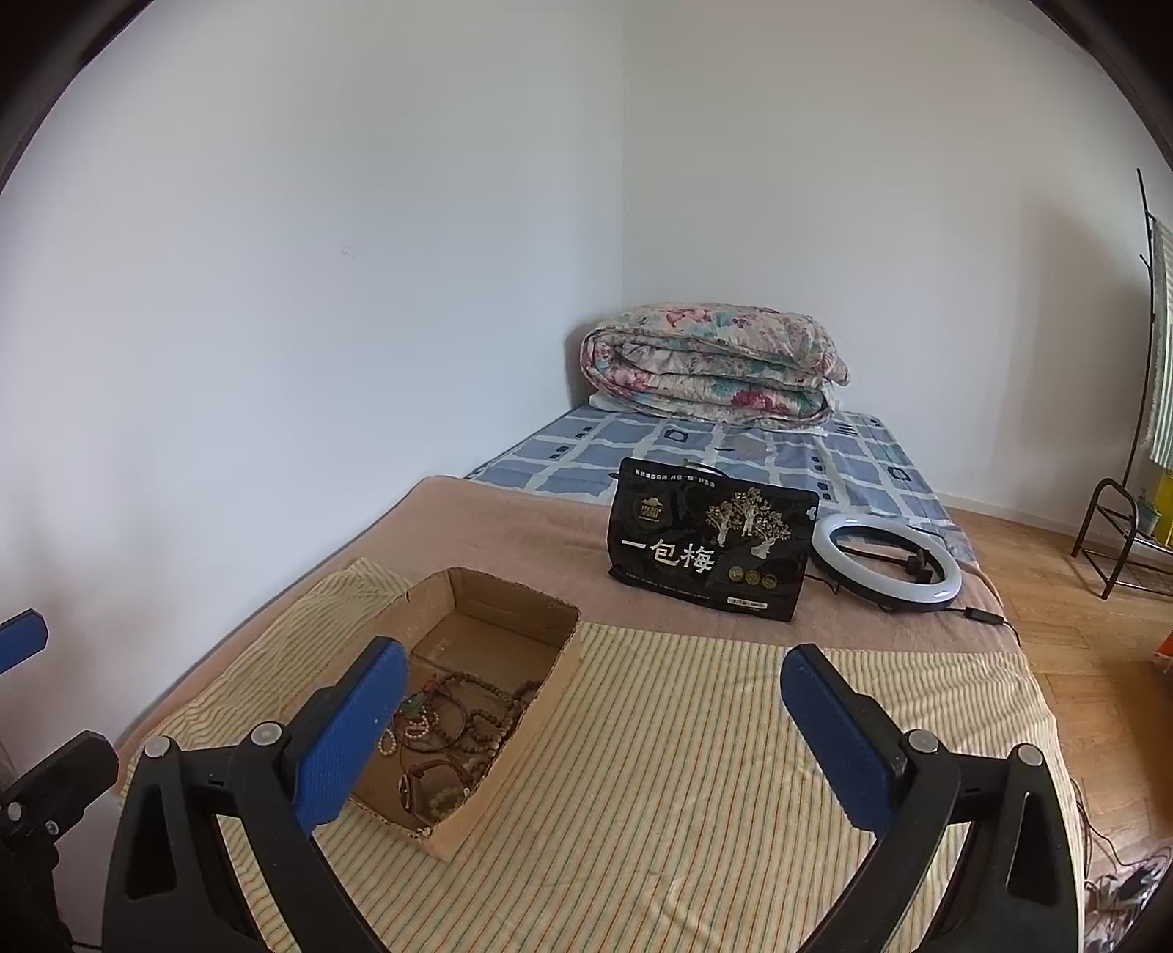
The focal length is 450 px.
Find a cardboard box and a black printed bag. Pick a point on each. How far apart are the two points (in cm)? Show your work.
Cardboard box: pixel (466, 620), depth: about 47.1 cm
Black printed bag: pixel (706, 537), depth: about 50.0 cm
Offset in the image plane: about 28.1 cm
Depth offset = 50.0 - 47.1 = 2.9 cm
Straight-line distance = sqrt(offset in the image plane^2 + depth offset^2) = sqrt(28.1^2 + 2.9^2) = 28.2 cm
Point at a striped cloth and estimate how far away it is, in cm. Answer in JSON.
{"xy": [669, 815], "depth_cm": 28.0}
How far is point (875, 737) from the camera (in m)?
0.066
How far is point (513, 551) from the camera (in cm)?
61.1
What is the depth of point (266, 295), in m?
0.401
